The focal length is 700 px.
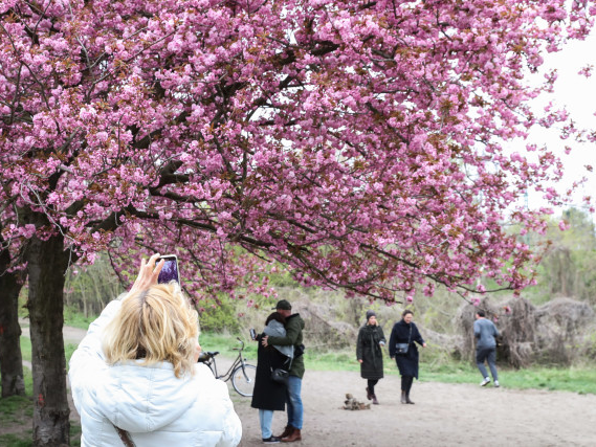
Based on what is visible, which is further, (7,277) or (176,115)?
(7,277)

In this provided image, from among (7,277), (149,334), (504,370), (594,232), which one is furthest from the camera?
(594,232)

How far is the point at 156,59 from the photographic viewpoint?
318 inches

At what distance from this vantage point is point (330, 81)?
7.03 meters

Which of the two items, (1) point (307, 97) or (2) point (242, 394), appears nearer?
(1) point (307, 97)

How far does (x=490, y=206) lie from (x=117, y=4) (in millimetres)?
5554

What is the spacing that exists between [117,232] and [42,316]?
1850 mm

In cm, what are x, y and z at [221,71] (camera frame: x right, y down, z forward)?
(-82, -163, 754)

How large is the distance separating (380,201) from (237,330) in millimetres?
22166

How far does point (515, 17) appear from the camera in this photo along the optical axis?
270 inches

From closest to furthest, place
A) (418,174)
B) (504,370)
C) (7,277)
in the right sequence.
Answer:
(418,174) < (7,277) < (504,370)

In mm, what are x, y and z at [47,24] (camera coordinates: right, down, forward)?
(-2962, -2355, 8270)

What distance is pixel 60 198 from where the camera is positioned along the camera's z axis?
695 centimetres

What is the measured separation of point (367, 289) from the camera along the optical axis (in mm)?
9512

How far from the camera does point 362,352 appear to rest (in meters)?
13.3

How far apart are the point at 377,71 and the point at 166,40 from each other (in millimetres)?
2390

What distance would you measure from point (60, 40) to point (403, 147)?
3.85 m

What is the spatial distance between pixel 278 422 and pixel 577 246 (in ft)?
60.3

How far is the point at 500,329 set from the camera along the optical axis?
20.1 metres

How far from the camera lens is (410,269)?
9660mm

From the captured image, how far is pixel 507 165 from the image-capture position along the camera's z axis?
952 cm

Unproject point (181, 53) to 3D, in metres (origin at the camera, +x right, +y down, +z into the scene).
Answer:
(-1.30, -1.89, 7.81)

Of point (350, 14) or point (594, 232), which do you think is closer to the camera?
point (350, 14)
